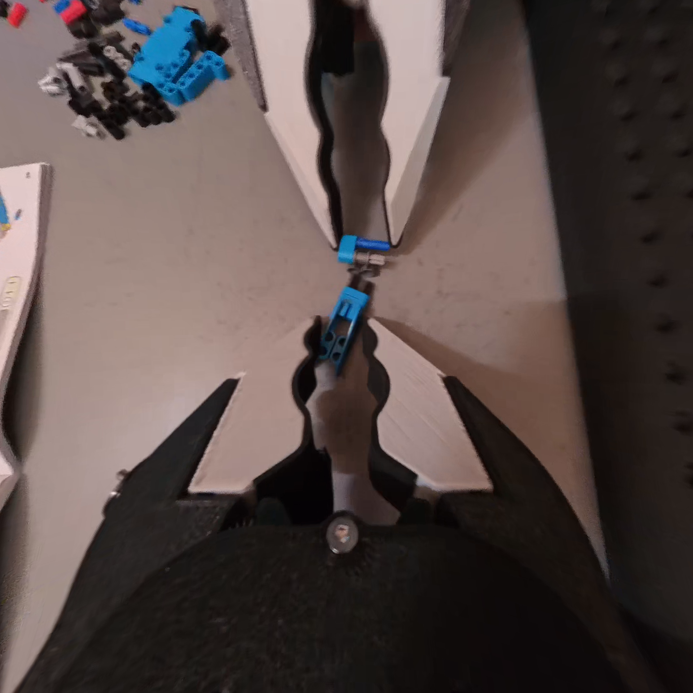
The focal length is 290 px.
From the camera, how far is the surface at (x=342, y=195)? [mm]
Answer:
about 171 millimeters
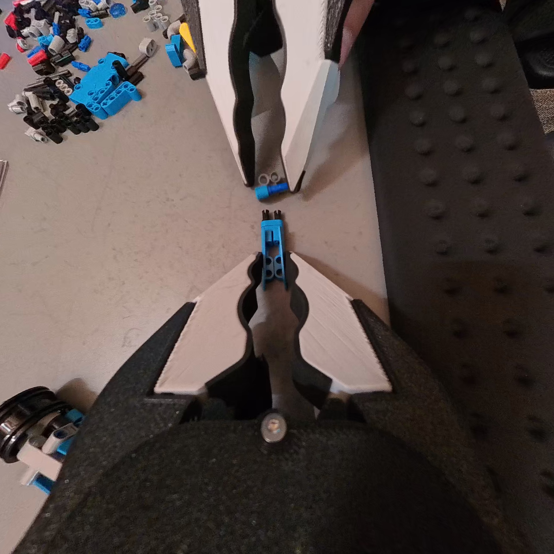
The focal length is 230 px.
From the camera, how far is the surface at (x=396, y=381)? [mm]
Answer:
about 65 millimeters
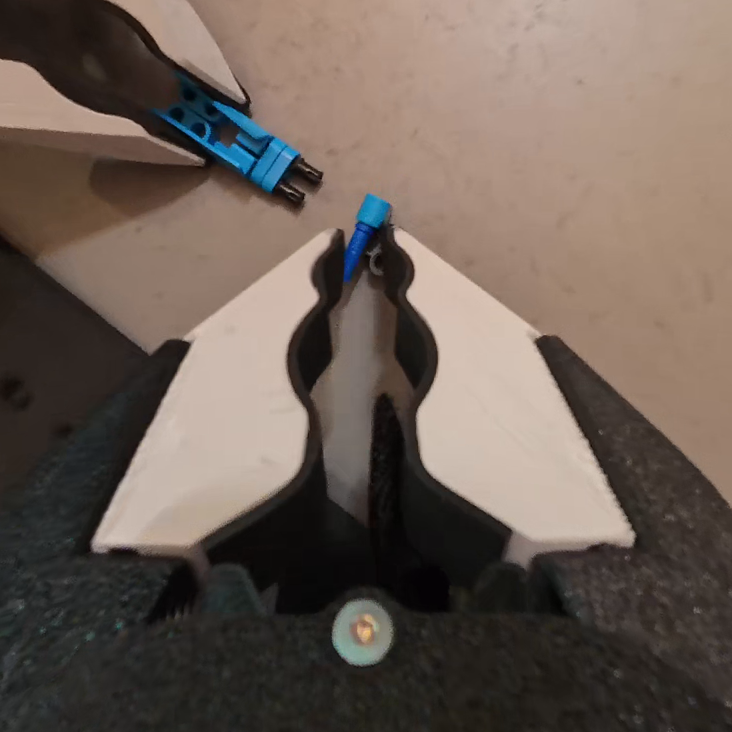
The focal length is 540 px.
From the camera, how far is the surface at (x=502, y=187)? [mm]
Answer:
about 150 millimeters
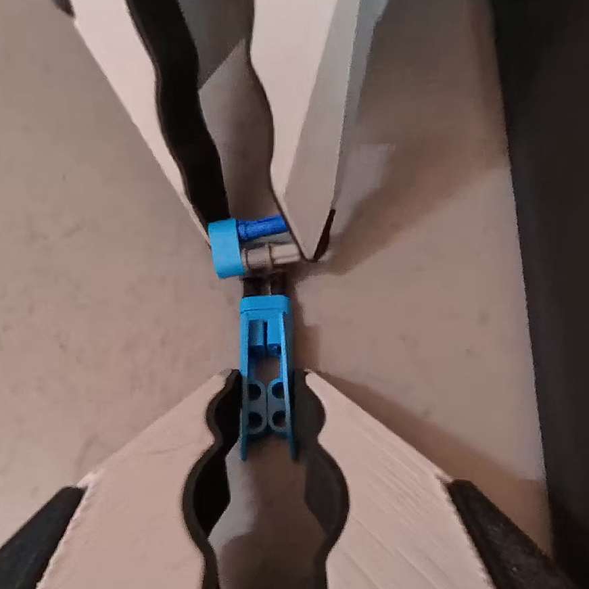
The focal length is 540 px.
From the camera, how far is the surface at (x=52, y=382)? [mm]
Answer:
about 160 millimeters
